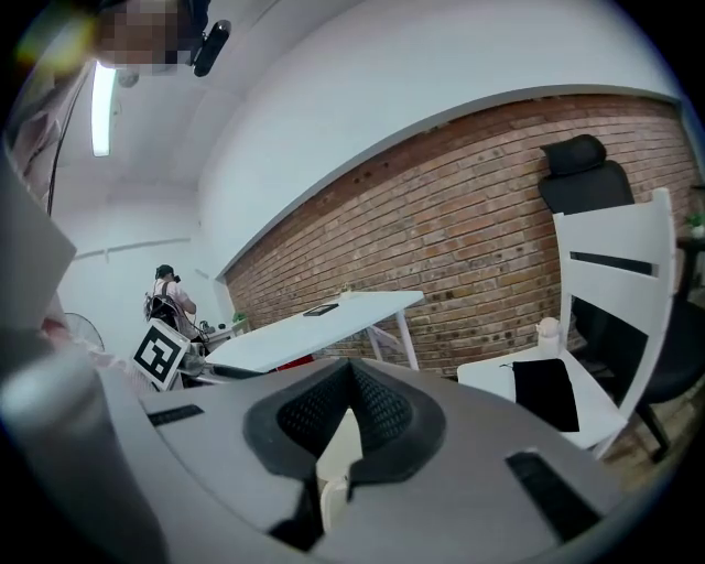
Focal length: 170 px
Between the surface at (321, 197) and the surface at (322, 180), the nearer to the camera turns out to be the surface at (322, 180).
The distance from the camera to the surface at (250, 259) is 156 cm.
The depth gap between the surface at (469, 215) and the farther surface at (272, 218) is 43 cm.
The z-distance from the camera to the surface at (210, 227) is 174 cm.
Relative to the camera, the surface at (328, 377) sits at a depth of 8 cm.
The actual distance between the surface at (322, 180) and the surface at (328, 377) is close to 98 cm.
